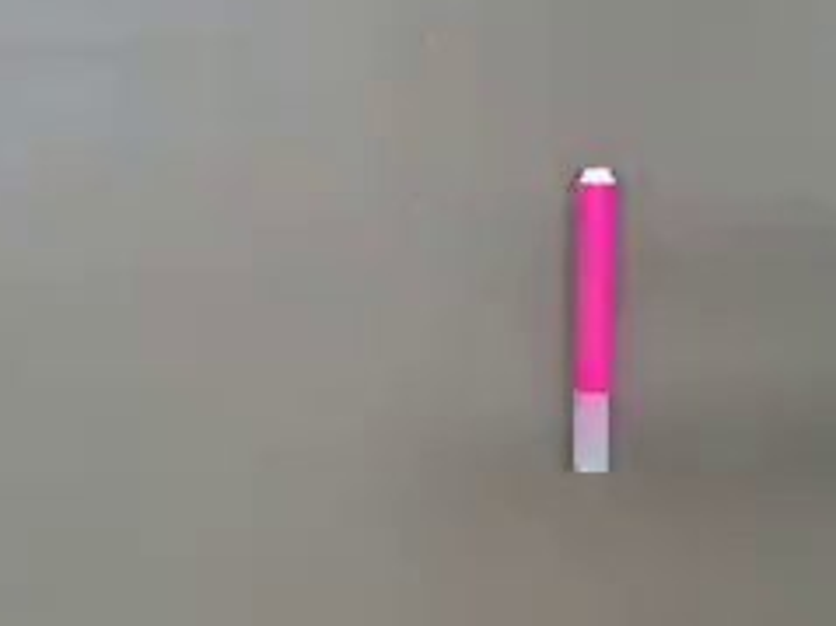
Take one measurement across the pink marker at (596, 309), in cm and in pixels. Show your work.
Real span ≈ 13.3 cm
Edge pixels: (596, 169), (596, 473)
Span in the image = 473 - 169 = 304 px
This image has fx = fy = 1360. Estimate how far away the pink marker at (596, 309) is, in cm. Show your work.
Distance from the camera = focal length * real span / span in the image = 1360 * 13.3 / 304 = 59.5 cm
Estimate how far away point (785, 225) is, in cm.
59.0
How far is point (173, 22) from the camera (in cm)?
57.8
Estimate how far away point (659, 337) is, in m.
0.60
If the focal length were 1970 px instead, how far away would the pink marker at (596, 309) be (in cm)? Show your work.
Distance from the camera = focal length * real span / span in the image = 1970 * 13.3 / 304 = 86.2 cm
